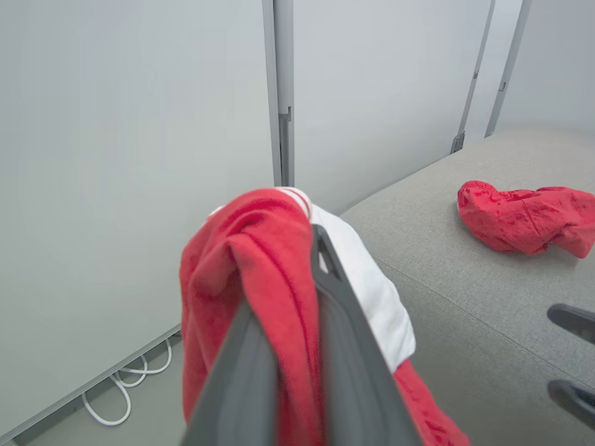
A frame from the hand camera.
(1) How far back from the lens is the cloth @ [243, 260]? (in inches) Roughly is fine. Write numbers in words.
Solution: three inches
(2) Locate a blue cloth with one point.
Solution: not in frame
